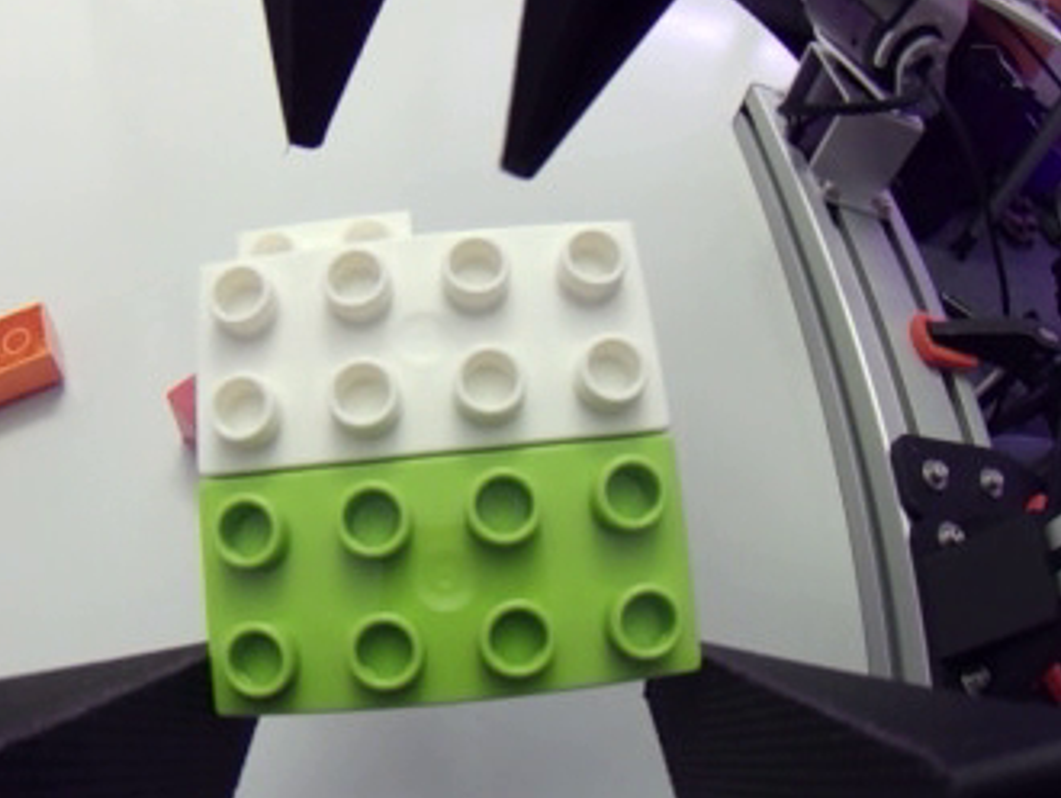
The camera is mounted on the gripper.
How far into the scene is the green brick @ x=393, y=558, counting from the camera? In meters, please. 0.098 m
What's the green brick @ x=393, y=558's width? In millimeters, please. 33 mm
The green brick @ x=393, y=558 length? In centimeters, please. 6.7 cm
